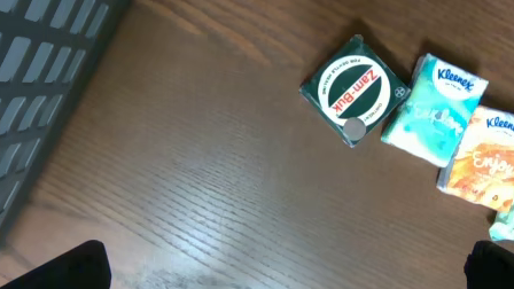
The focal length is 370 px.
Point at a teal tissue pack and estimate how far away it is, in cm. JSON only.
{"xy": [425, 131], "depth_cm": 28.0}
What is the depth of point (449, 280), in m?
0.318
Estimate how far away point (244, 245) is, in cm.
31.9
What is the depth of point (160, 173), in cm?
31.7
